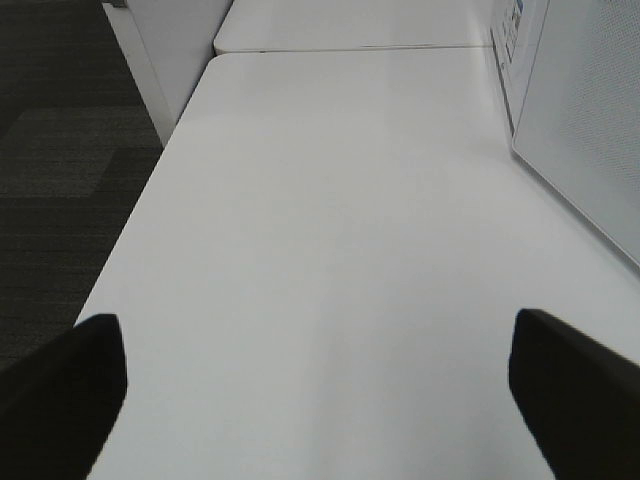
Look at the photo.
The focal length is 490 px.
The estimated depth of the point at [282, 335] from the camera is thirty-seven centimetres.
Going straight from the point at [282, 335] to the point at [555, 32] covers thirty-two centimetres.
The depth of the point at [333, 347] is thirty-six centimetres.
